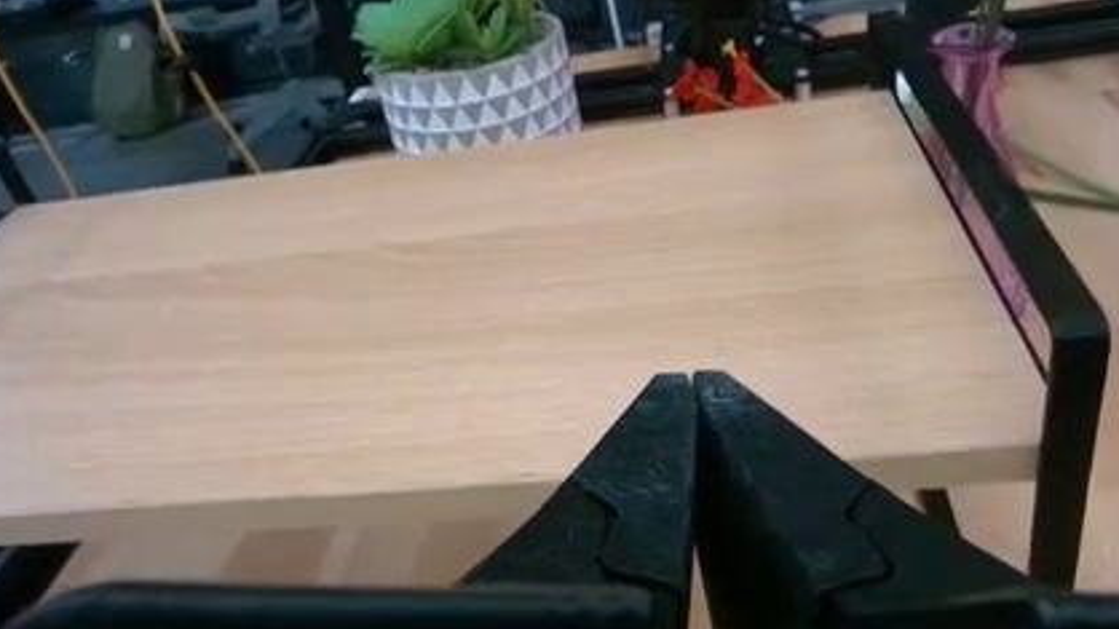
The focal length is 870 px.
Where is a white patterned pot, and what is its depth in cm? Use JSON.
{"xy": [491, 105], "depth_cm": 54.8}
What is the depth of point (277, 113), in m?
3.07
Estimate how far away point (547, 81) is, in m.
0.56
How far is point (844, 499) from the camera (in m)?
0.07
